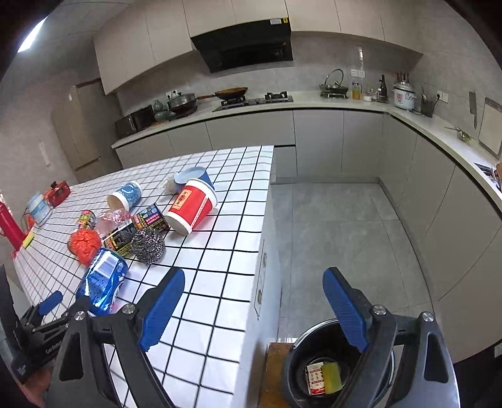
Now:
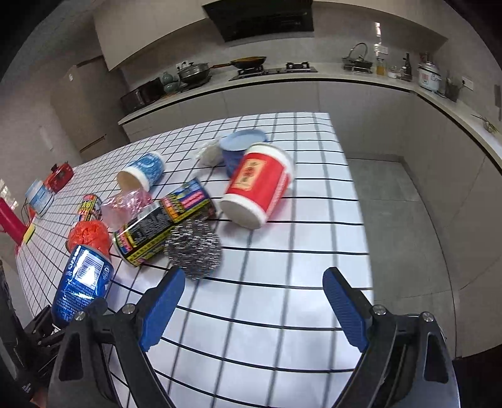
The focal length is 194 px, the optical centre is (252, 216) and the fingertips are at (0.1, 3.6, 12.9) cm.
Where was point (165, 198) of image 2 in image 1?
[135, 217]
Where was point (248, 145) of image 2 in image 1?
[187, 180]
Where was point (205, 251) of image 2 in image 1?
[154, 248]
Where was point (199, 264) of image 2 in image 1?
[150, 255]
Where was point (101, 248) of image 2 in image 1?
[95, 249]
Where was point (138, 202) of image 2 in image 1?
[120, 218]
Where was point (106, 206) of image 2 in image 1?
[99, 219]
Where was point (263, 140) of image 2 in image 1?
[201, 175]
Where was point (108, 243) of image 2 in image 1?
[100, 246]
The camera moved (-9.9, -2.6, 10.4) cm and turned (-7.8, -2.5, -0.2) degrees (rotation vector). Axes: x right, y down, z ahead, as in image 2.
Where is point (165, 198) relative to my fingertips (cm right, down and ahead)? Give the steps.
Match in image 1: (135, 217)
Lens distortion: too large to triangulate
Depth by eye ~ 20.8 cm
Right of the camera ~ -10.2 cm
Down from the camera ~ -2.1 cm
Offset = (right, down, depth) - fingertips = (-10.2, -2.1, 20.8) - (0.1, 3.6, 12.9) = (-10.3, -5.7, 7.9) cm
Between the fingers? no
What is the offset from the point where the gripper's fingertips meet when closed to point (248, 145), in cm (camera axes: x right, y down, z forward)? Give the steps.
Match in image 1: (187, 180)
Lens distortion: too large to triangulate
Depth by eye ~ 24.9 cm
Right of the camera ~ -0.6 cm
Down from the camera ~ -9.6 cm
Offset = (right, down, depth) - fingertips = (-0.6, -9.6, 24.9) - (0.1, 3.6, 12.9) = (-0.7, -13.2, 12.0) cm
Between the fingers? no
